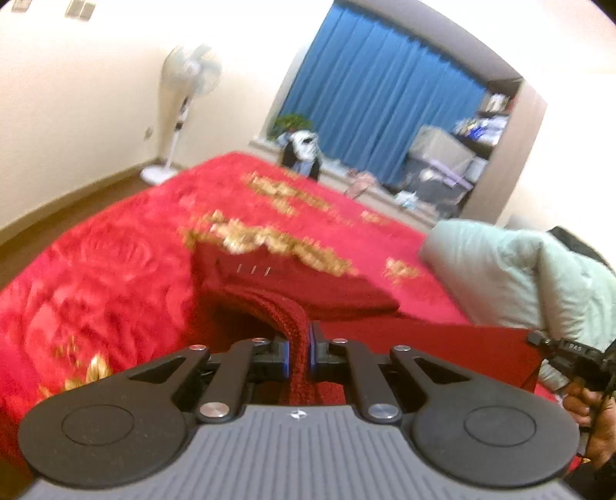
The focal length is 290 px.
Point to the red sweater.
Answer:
(293, 292)

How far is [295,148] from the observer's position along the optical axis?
2044 millimetres

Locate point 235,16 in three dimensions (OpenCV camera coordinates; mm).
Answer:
(-499, -1845, 1564)

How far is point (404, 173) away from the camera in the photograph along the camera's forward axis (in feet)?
8.706

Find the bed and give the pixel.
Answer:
(116, 250)

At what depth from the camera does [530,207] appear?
2.053m

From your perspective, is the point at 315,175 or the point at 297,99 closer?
the point at 315,175

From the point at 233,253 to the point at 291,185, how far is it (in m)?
0.919

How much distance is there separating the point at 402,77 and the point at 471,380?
3.028 metres

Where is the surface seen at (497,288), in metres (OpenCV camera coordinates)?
(0.714, 0.112, 0.859)

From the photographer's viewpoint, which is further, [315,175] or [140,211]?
[315,175]

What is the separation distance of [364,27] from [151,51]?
6.644 ft

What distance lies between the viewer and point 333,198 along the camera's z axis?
1578 mm

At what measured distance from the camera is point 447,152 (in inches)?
88.38

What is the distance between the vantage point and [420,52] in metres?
2.148

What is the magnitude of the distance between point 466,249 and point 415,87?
2143 mm

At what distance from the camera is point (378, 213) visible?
1.779 metres

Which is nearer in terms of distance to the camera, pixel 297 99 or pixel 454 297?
pixel 454 297

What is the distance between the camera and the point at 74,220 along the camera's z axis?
1.190 metres
